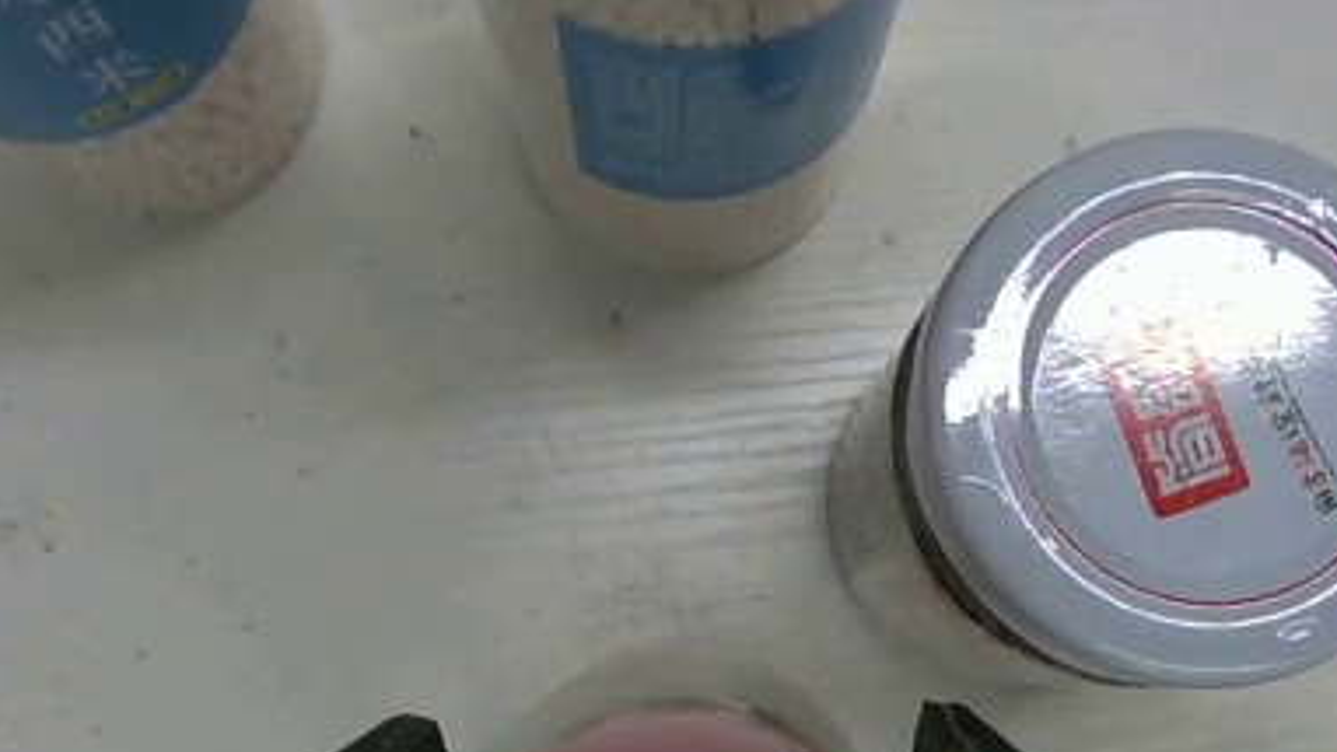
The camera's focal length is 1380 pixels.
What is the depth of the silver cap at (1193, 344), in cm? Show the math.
Physical size ≈ 5.9 cm
Endpoints: (1193, 134), (1193, 683)
Size in pixels = 683 - 134 = 549 px
Distance from the camera = focal length * physical size / size in pixels = 1380 * 5.9 / 549 = 14.8 cm
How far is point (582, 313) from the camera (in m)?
0.240
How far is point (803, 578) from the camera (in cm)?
23.8
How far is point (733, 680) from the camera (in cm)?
23.6
